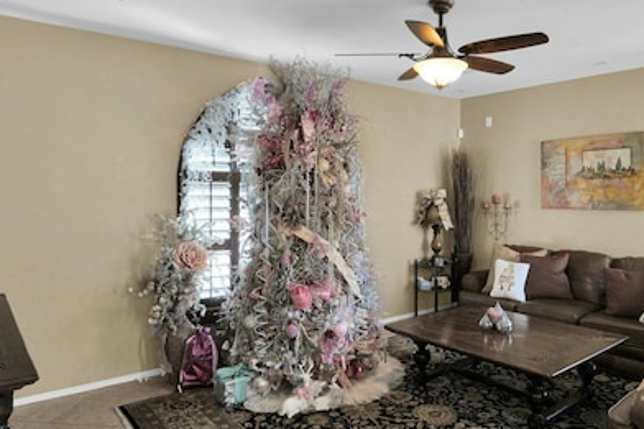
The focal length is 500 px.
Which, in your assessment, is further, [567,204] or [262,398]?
[567,204]

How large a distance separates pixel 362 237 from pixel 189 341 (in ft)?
4.88

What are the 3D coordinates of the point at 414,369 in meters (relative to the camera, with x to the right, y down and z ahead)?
(0.75, 1.22, 3.98)

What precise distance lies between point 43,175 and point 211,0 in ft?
5.69

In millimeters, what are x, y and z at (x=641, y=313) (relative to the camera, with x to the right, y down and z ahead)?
(2672, 824, 3965)

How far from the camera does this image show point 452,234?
606 cm

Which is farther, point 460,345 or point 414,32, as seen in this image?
point 460,345

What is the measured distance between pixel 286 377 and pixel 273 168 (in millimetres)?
1423

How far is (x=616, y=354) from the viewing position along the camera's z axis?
383 cm

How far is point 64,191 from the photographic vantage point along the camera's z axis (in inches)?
151

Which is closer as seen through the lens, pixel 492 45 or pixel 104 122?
pixel 492 45

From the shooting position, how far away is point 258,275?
3539mm

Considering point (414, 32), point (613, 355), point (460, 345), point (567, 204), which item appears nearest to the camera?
point (414, 32)

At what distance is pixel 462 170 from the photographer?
5900 mm

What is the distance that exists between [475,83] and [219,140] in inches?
111

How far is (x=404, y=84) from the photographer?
5.46 metres

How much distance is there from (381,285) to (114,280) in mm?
2761

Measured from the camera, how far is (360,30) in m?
3.63

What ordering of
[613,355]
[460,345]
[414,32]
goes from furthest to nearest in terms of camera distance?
[613,355], [460,345], [414,32]

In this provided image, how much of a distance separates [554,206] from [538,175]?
1.31 feet

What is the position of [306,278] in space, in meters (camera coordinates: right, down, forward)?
(-0.09, 0.43, 3.48)

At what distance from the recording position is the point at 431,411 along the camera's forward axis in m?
3.31

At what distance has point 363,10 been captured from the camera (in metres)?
3.23
